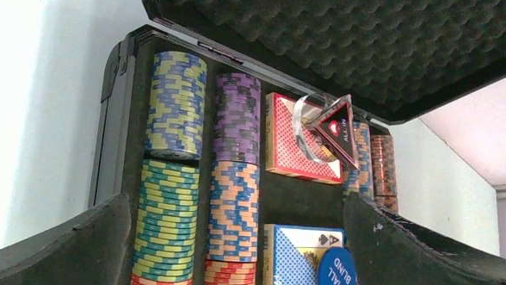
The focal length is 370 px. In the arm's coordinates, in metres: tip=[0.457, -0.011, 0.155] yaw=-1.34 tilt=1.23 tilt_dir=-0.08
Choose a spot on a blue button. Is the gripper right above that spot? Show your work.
Blue button: pixel (336, 270)
Where the gripper would land: (140, 216)
Offset right in the image ≈ 0.171 m
Offset up in the image ≈ -0.037 m
Image right, in the arm's axes = (cos(yaw), sin(yaw)) = (cos(-1.34), sin(-1.34)) = (0.229, -0.973)
Image up, in the arm's axes = (-sin(yaw), cos(yaw)) = (0.973, 0.229)
Move = offset right × image right + offset up × image up = 0.171 × (0.229, -0.973) + (-0.037) × (0.973, 0.229) = (0.003, -0.175) m
Goal = tip + move = (0.457, -0.011) + (0.003, -0.175) = (0.460, -0.186) m
Length of the move = √(0.003² + (-0.175)²) = 0.175 m
Lined up (within 0.02 m)? 0.175 ≥ 0.02, so no
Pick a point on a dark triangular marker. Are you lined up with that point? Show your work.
Dark triangular marker: pixel (331, 124)
Where the gripper would land: (140, 216)
Offset right in the image ≈ 0.161 m
Offset up in the image ≈ 0.085 m
Image right, in the arm's axes = (cos(yaw), sin(yaw)) = (cos(-1.34), sin(-1.34)) = (0.229, -0.973)
Image up, in the arm's axes = (-sin(yaw), cos(yaw)) = (0.973, 0.229)
Move = offset right × image right + offset up × image up = 0.161 × (0.229, -0.973) + 0.085 × (0.973, 0.229) = (0.120, -0.137) m
Goal = tip + move = (0.457, -0.011) + (0.120, -0.137) = (0.577, -0.148) m
Length of the move = √(0.120² + (-0.137)²) = 0.182 m
Lined up (within 0.02 m)? 0.182 ≥ 0.02, so no
